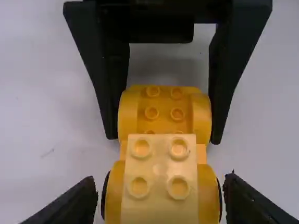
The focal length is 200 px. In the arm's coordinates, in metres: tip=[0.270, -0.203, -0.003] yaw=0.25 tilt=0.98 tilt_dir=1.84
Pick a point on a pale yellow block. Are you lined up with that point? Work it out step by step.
Pale yellow block: pixel (160, 186)
Going straight down, the gripper lands at: (160, 186)
Error right in the image: about 0.000 m
Error up in the image: about 0.000 m
Image right, in the arm's axes = (cos(yaw), sin(yaw)) = (cos(0.25), sin(0.25)) = (0.969, 0.247)
Image up, in the arm's axes = (-sin(yaw), cos(yaw)) = (-0.247, 0.969)
Move = error right * image right + error up * image up = 0.000 * (0.969, 0.247) + 0.000 * (-0.247, 0.969) = (0.000, 0.000) m
Target = tip + move = (0.270, -0.203) + (0.000, 0.000) = (0.270, -0.203) m
Length of the move = sqrt(0.000^2 + 0.000^2) = 0.000 m
Lined up (within 0.02 m)? 0.000 < 0.02, so yes
